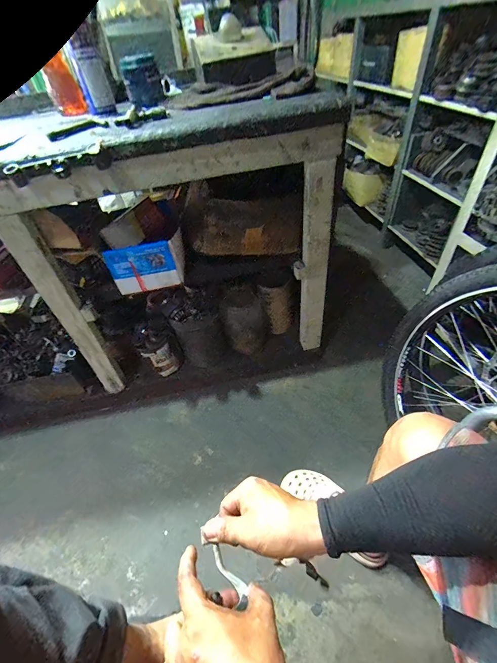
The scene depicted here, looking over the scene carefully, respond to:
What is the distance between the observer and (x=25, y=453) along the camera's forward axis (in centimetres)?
109.9

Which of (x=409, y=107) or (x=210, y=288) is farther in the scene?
(x=409, y=107)

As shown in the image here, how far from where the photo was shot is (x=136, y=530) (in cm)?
84.9

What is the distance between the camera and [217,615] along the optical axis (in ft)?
0.913

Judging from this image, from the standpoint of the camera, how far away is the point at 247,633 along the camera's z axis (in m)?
0.271

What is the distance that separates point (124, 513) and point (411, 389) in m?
0.904

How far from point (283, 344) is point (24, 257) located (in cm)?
82.9

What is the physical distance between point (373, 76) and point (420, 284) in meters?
1.052

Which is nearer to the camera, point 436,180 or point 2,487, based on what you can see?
point 2,487

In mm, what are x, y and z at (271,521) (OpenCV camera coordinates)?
(26, 211, 339)

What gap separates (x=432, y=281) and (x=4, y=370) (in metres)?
1.856

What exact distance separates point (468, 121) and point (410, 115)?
359 millimetres

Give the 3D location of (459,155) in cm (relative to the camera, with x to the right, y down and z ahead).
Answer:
(78.8, -65.7, 113.8)

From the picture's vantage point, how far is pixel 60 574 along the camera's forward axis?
2.562ft

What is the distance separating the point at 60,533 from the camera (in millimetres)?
867

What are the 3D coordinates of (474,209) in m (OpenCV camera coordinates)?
(0.622, -0.335, 0.839)

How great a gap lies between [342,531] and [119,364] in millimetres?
969

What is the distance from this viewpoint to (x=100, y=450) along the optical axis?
1091mm

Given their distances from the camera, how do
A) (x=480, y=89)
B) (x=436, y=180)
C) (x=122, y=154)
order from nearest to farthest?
1. (x=122, y=154)
2. (x=480, y=89)
3. (x=436, y=180)

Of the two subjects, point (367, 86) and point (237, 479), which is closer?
point (237, 479)

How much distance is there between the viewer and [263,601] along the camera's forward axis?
31.1 centimetres

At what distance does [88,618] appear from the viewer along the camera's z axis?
44.1 cm

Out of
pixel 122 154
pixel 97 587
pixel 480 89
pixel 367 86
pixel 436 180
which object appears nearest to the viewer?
pixel 122 154
